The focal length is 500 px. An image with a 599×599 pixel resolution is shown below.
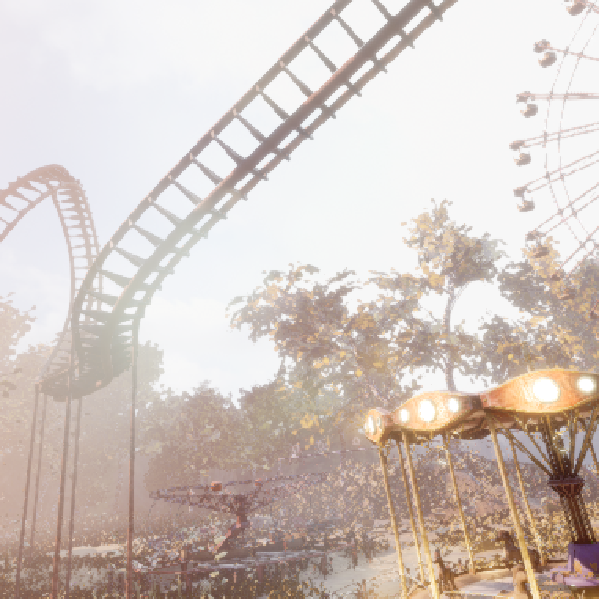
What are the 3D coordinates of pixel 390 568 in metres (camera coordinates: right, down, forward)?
(4.02, 11.95, 24.61)

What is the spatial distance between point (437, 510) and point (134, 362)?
3554cm

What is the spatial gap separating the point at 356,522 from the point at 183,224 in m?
42.7

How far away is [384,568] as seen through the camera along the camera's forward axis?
2478 centimetres

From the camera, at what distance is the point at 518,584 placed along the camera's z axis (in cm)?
915

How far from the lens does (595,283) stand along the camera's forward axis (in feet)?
245

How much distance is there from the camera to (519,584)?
911 cm

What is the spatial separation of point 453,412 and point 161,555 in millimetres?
26503

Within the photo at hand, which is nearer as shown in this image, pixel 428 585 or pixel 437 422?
pixel 437 422

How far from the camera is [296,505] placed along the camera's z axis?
2311 inches

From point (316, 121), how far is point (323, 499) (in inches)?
2181

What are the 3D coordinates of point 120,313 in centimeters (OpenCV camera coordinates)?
(-582, 37, 1609)

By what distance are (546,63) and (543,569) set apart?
5619cm

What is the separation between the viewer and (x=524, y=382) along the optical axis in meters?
8.58

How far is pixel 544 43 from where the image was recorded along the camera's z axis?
179 ft

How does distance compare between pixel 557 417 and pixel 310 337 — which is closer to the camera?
pixel 557 417

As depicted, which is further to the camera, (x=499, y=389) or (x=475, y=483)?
(x=475, y=483)

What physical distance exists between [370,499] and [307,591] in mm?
33599

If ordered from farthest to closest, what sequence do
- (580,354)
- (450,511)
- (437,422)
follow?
(580,354) > (450,511) > (437,422)

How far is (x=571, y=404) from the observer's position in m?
8.26

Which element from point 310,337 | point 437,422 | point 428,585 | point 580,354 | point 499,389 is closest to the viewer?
point 499,389

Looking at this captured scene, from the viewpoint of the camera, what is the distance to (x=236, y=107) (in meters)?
13.4

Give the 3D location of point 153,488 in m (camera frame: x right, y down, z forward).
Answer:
(-19.30, 24.06, 67.93)
